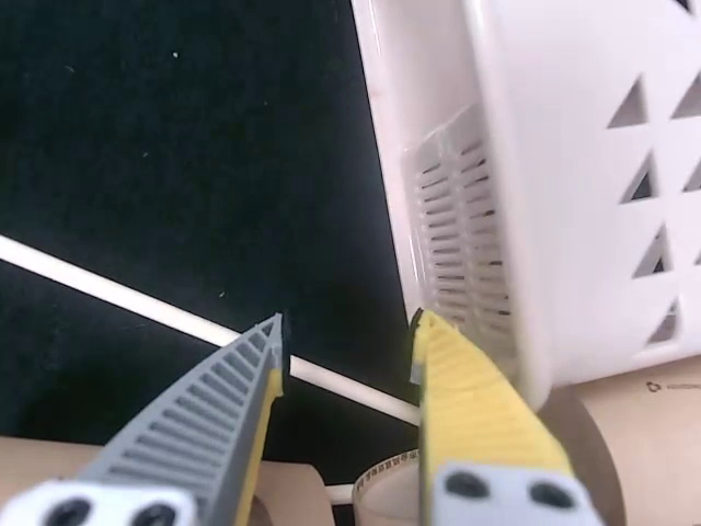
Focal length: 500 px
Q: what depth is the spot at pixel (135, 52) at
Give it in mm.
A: 158mm
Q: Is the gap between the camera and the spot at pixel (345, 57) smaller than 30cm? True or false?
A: true
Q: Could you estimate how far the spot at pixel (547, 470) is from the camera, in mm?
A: 80mm
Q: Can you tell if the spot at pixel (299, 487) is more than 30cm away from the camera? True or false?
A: false
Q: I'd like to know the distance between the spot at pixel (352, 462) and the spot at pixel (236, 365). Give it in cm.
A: 7.4cm
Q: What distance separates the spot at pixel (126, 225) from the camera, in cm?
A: 15.4cm
